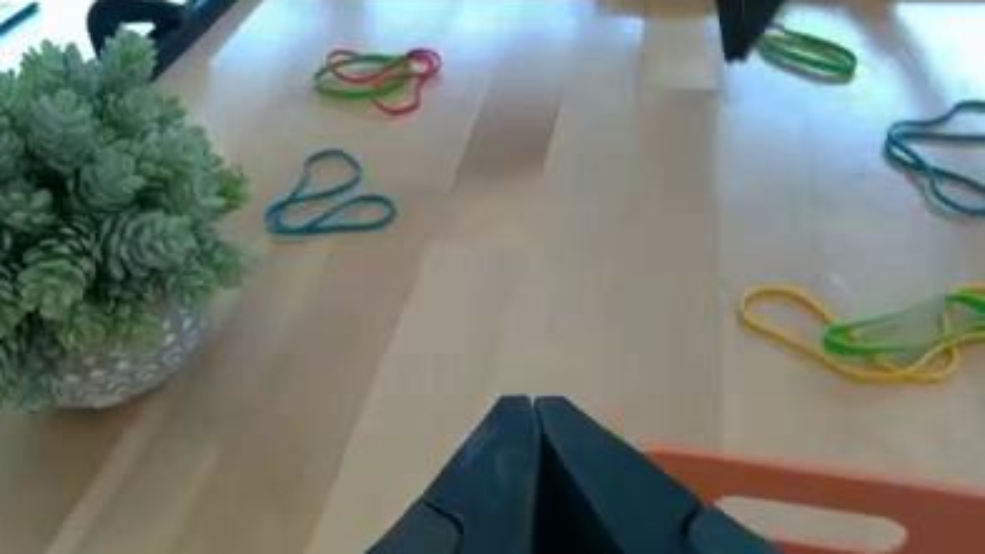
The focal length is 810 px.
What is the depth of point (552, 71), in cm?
54.3
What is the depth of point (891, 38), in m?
0.542
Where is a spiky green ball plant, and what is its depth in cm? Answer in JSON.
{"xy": [21, 221], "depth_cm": 25.9}
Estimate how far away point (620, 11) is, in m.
0.608
